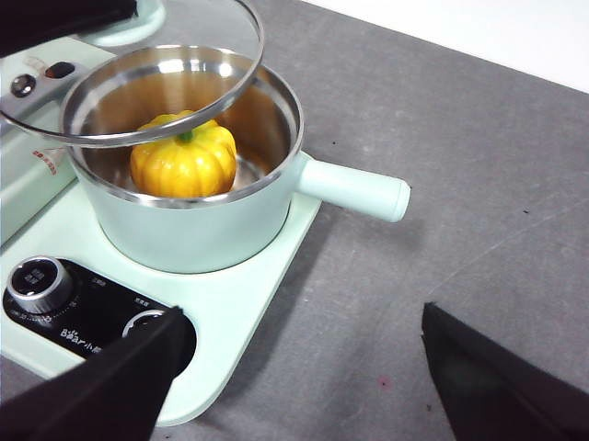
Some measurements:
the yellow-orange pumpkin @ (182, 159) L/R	Left.
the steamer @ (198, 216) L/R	Left.
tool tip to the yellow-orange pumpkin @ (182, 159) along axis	19cm.
